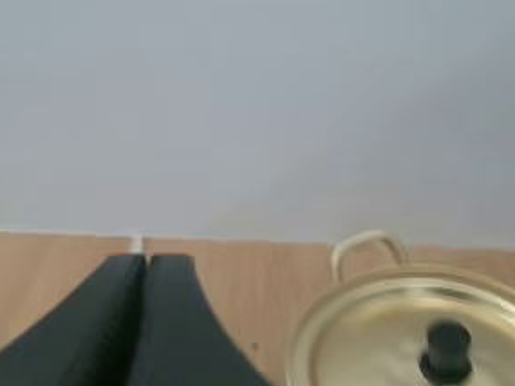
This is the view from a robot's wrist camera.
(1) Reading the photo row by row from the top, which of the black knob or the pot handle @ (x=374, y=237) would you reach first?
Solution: the pot handle
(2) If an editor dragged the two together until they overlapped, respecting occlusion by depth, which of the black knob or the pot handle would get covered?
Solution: the pot handle
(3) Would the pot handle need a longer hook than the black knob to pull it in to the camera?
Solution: yes
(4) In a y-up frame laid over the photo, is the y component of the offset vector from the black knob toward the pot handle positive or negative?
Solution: positive
